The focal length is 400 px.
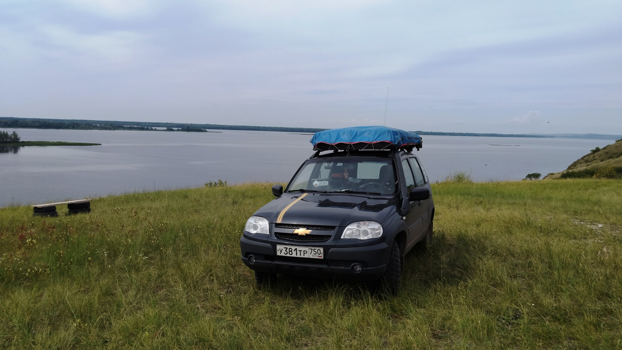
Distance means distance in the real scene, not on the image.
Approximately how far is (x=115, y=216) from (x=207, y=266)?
4.39 metres

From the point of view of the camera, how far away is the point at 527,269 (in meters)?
5.04

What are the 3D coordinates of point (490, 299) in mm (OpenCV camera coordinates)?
(1844, 1280, 4078)

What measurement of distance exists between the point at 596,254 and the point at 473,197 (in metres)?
7.21

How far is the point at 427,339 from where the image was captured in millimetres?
3271

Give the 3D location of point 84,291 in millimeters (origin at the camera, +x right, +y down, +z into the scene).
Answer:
(-2523, 1293, 4430)

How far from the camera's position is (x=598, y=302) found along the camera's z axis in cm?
391

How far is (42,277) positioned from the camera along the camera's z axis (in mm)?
4699

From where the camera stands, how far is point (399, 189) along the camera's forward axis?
472 centimetres

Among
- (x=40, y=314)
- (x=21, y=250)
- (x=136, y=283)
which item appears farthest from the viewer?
(x=21, y=250)

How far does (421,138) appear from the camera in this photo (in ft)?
21.1

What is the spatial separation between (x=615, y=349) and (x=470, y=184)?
50.8 ft

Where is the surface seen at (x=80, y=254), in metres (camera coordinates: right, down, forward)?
(-3.12, 1.08, 5.38)

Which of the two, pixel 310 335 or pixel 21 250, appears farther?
pixel 21 250

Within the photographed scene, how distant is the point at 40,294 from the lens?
4250 millimetres

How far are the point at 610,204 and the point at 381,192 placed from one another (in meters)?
9.20

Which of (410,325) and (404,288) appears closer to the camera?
(410,325)

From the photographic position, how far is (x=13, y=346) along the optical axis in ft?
10.3

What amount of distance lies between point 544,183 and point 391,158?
50.7 ft

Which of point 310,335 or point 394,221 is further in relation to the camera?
point 394,221

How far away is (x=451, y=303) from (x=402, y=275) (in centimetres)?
90

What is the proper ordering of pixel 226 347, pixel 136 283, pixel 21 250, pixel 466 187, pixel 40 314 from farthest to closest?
1. pixel 466 187
2. pixel 21 250
3. pixel 136 283
4. pixel 40 314
5. pixel 226 347

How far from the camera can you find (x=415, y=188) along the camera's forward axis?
4.71 metres
